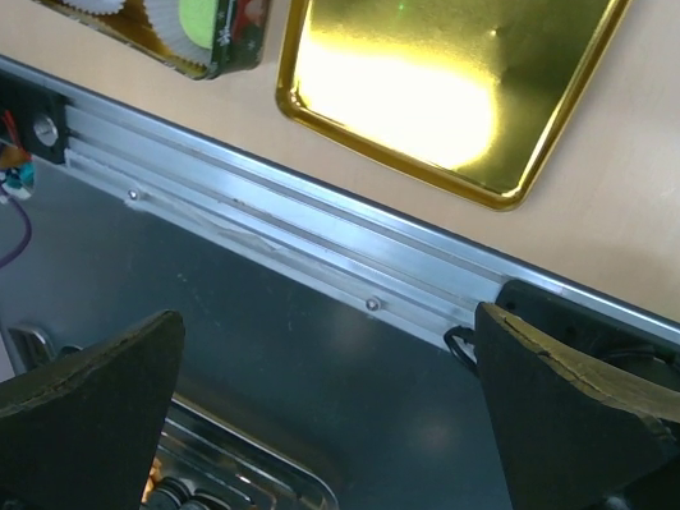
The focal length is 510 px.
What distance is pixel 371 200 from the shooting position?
0.353 m

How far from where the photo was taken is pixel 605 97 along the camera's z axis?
0.858 ft

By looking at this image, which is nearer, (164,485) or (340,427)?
(340,427)

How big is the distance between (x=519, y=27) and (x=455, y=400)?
0.876 feet

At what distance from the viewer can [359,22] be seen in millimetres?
301

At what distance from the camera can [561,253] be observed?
307 mm

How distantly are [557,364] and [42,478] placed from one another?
0.301 ft

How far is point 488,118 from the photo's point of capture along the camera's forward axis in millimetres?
291

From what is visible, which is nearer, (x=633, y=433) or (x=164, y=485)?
(x=633, y=433)

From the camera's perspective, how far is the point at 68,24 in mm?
409

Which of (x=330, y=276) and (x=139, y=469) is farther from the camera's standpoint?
(x=330, y=276)

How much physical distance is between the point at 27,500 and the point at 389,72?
284mm

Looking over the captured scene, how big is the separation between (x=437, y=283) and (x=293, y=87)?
0.547 feet

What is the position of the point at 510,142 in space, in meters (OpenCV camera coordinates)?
(0.099, -0.065, 0.292)

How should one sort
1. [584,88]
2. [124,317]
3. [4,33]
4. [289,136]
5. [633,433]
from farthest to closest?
[124,317]
[4,33]
[289,136]
[584,88]
[633,433]

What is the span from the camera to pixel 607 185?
0.916 ft

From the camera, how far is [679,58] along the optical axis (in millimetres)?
240

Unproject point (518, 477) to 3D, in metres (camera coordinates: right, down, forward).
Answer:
(0.040, 0.050, 0.113)

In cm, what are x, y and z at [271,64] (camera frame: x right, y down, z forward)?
(-4.6, -12.9, 34.1)

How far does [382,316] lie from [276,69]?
195mm

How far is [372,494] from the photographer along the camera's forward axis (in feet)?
1.592

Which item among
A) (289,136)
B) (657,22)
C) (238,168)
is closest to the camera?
(657,22)

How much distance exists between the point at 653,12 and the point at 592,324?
0.598 feet
